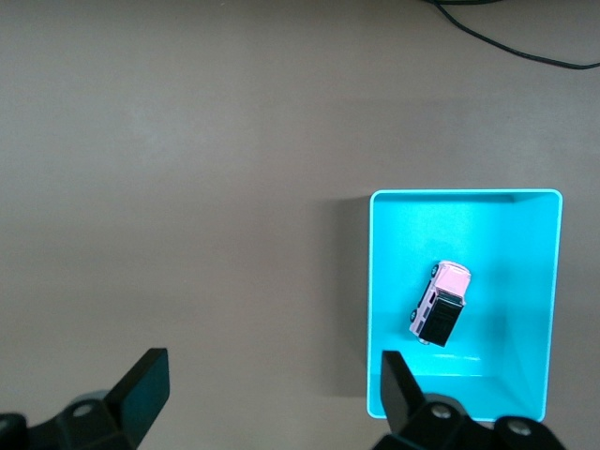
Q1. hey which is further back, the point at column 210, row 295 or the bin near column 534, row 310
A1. The point at column 210, row 295 is deeper.

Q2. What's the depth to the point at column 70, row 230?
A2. I'd estimate 0.613 m.

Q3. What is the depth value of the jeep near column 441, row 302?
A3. 0.526 m or so.

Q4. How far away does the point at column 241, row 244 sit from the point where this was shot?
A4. The depth is 0.594 m.

